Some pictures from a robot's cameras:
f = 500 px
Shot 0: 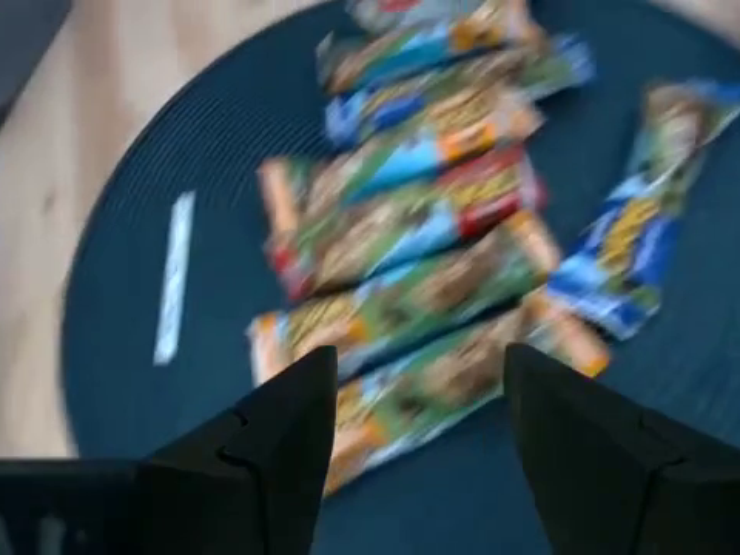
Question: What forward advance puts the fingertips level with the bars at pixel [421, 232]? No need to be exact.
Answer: 0.12 m

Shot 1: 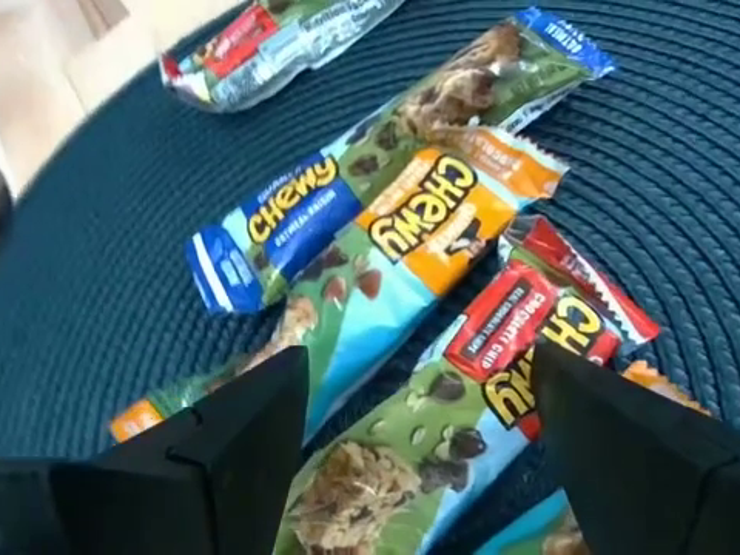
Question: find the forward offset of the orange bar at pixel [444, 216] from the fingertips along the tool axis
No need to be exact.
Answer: 0.03 m

